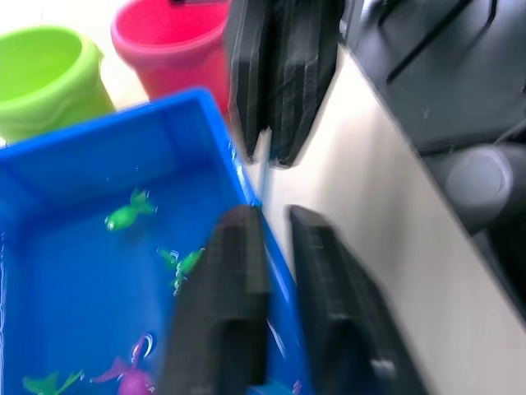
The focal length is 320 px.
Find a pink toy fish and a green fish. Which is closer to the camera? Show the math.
Pink toy fish: at (136, 383), depth: about 18.6 cm
Green fish: at (125, 216), depth: about 24.4 cm
Comparison: 18.6 < 24.4
Closer to the camera: pink toy fish
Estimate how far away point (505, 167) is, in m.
0.346
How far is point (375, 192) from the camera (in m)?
0.284
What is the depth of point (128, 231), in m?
0.246
